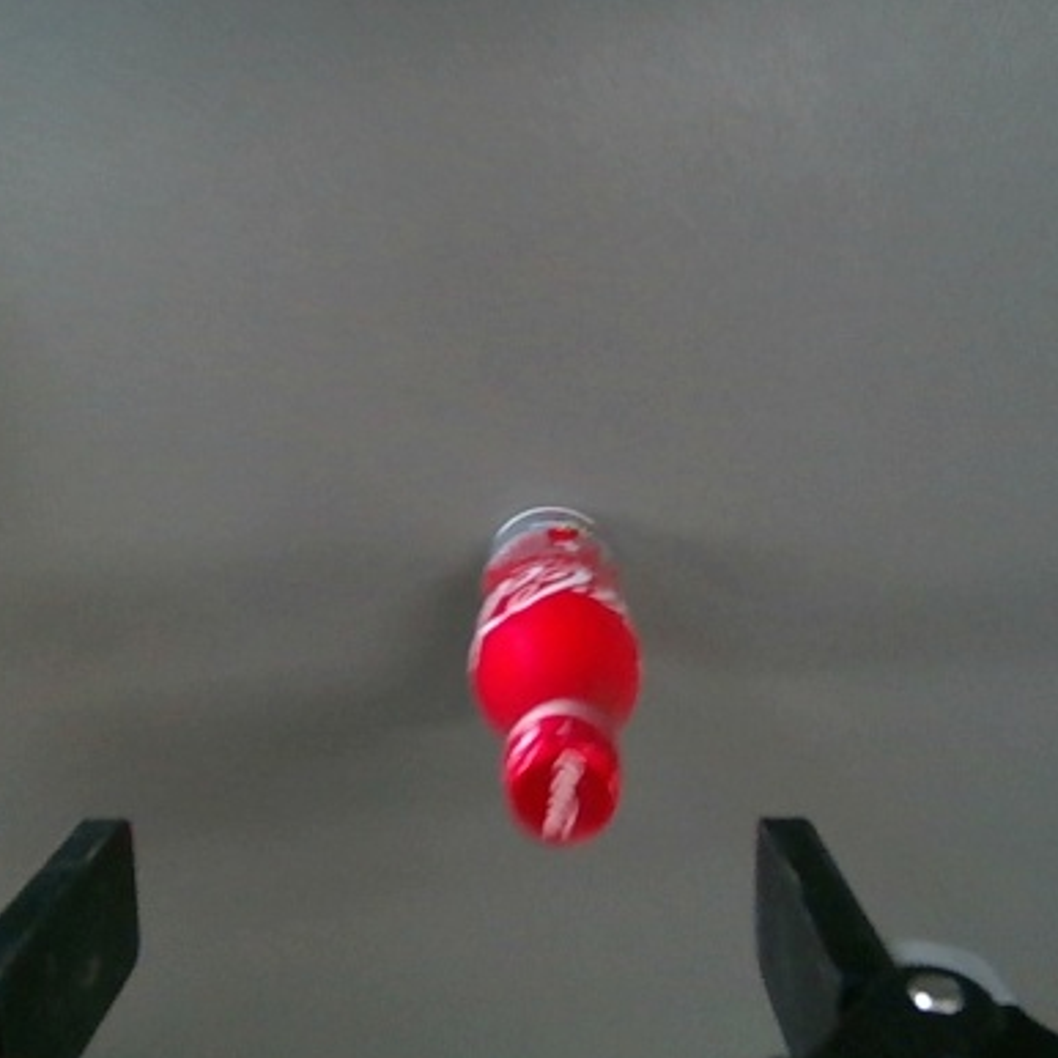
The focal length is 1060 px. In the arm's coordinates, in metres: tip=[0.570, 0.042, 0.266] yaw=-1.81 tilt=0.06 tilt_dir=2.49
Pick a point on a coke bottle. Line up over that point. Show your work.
Coke bottle: at (557, 650)
Spot straight below the gripper: (494, 490)
Error right in the image: about 0.021 m
Error up in the image: about -0.016 m
Image right, in the arm's axes = (cos(yaw), sin(yaw)) = (cos(-1.81), sin(-1.81)) = (-0.237, -0.972)
Image up, in the arm's axes = (-sin(yaw), cos(yaw)) = (0.972, -0.237)
Move = error right * image right + error up * image up = 0.021 * (-0.237, -0.972) + (-0.016) * (0.972, -0.237) = (-0.021, -0.017) m
New position = tip + move = (0.570, 0.042) + (-0.021, -0.017) = (0.549, 0.025) m
Distance to move = sqrt((-0.021)^2 + (-0.017)^2) = 0.027 m
Lined up already (within 0.02 m)? 0.027 >= 0.02, so no
